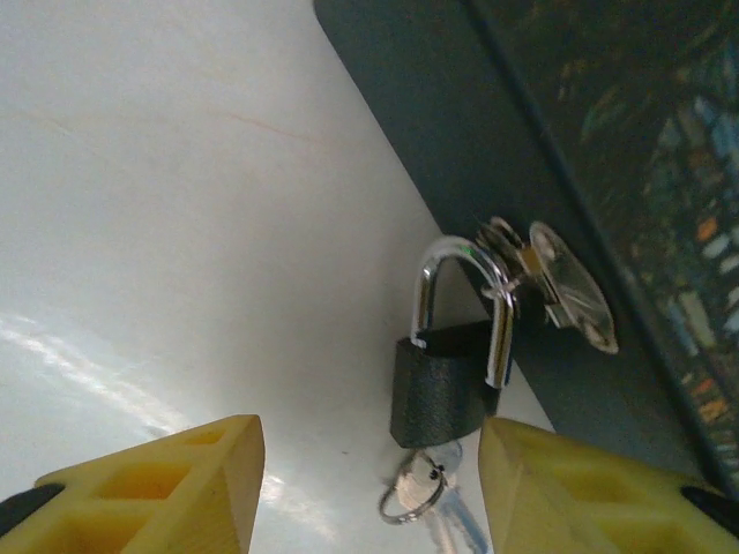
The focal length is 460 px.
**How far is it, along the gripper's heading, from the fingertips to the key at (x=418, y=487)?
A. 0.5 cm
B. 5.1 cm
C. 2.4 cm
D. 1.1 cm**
C. 2.4 cm

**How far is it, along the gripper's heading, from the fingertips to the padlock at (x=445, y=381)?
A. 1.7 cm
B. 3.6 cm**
A. 1.7 cm

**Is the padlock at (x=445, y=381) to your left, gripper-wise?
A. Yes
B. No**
B. No

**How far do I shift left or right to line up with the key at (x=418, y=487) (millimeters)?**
Right: 14 mm.

